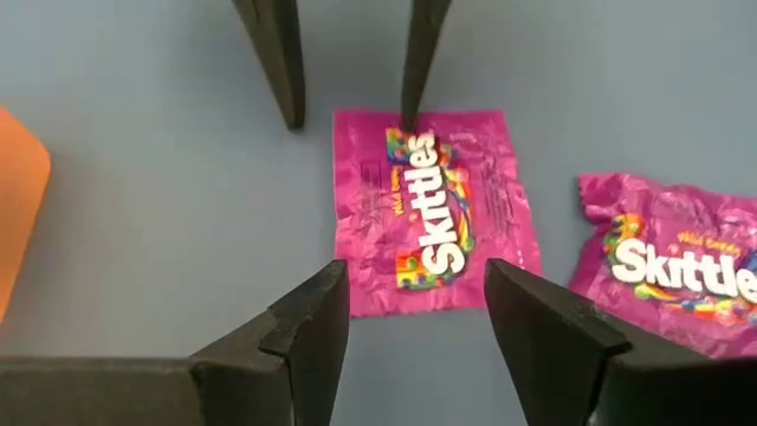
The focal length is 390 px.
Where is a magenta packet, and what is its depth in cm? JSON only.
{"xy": [434, 211], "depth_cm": 14.1}
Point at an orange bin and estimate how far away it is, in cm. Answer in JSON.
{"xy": [25, 157], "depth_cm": 13.9}
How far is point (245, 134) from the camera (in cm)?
15.9
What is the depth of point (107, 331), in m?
0.129
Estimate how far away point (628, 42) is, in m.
0.178
